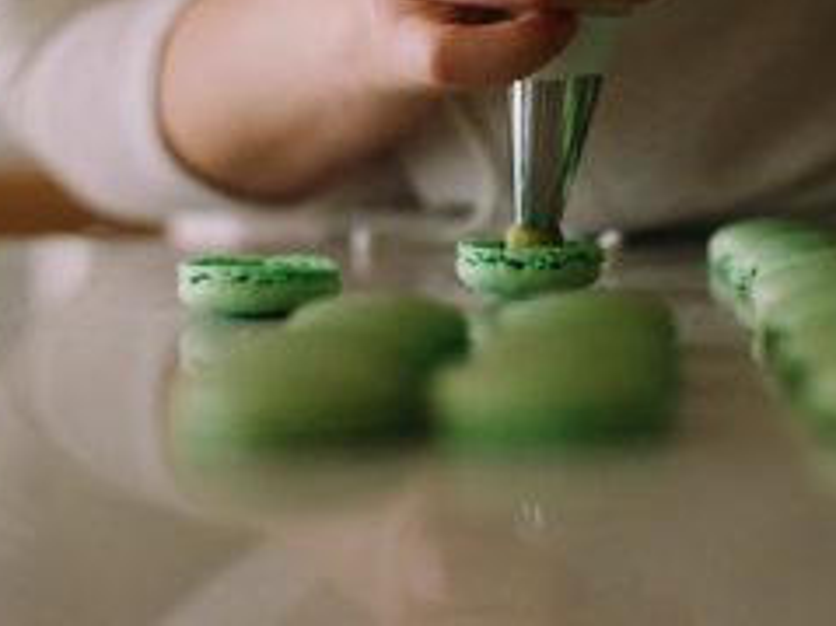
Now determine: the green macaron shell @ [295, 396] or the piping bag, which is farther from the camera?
the piping bag
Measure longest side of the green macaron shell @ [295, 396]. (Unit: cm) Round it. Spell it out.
five centimetres
